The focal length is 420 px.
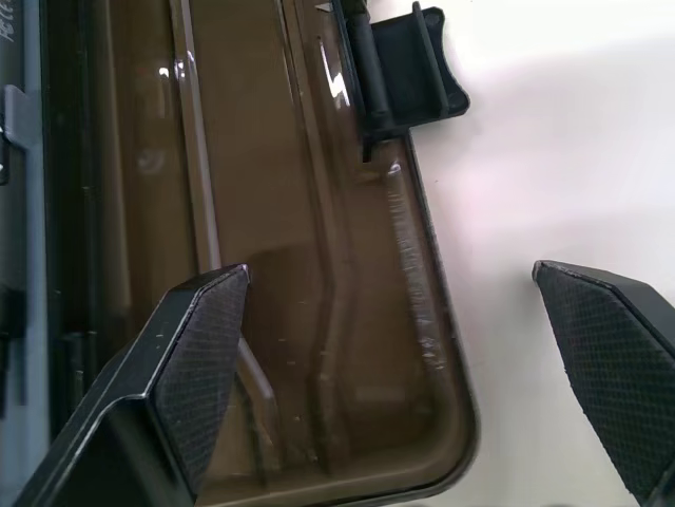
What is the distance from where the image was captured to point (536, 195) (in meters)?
0.111

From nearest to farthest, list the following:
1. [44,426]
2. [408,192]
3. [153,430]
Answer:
[153,430], [44,426], [408,192]

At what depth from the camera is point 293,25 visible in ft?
0.398

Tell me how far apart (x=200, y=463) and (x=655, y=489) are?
0.072 m

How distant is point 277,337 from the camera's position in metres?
0.103

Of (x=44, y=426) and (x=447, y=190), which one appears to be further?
(x=447, y=190)

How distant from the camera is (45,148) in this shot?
0.099 meters

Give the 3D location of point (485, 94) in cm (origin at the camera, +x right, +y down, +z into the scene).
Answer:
(4.3, -4.5, 11.8)

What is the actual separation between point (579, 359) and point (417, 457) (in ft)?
0.129

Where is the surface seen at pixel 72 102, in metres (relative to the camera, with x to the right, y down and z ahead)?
(-0.068, -0.039, 0.107)

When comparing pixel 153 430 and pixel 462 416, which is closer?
pixel 153 430

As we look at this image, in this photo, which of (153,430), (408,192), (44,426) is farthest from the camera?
(408,192)

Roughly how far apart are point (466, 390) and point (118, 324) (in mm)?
83

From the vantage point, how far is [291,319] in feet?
0.339

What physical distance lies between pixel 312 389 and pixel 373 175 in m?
0.055

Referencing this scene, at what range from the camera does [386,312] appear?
101mm

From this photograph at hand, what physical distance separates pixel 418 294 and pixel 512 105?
61 mm

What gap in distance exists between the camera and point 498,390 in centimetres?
9.6

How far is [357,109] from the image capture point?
0.107 meters

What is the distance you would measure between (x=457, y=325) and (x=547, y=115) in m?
0.066

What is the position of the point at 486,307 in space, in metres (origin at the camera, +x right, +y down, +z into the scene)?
(0.038, 0.013, 0.103)

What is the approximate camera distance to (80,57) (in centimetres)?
11.3
